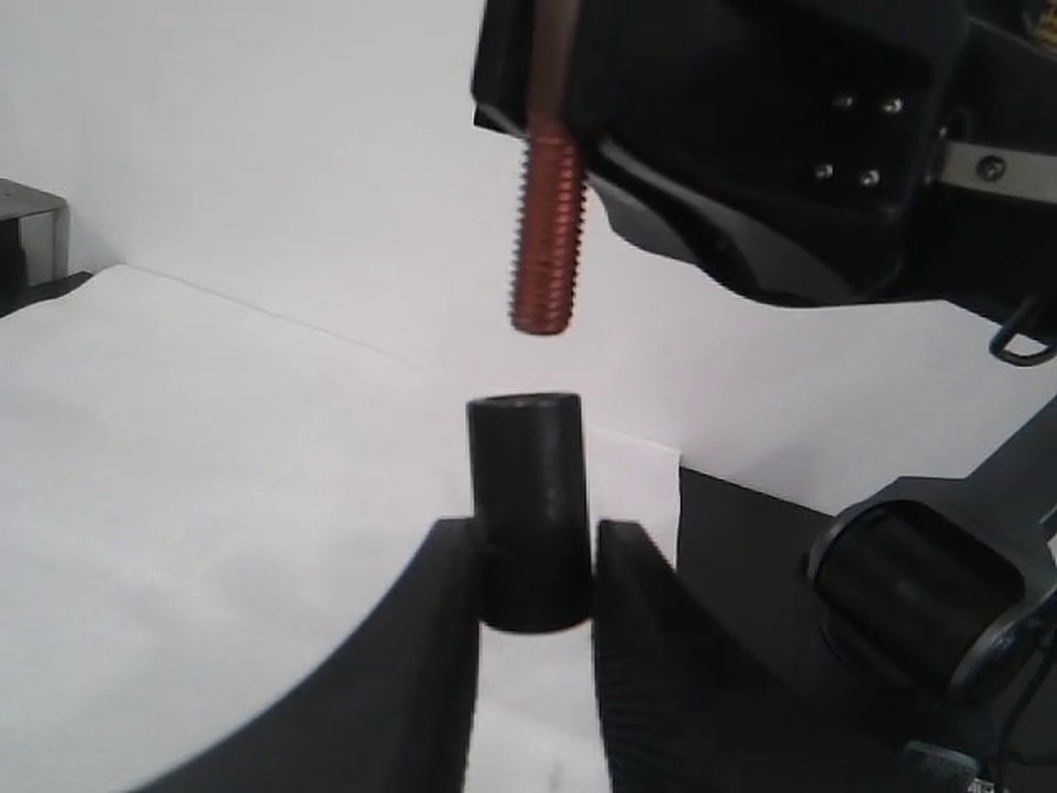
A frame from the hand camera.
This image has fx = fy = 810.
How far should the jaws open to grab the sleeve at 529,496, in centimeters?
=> 1.7
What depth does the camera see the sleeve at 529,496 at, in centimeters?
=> 11.5
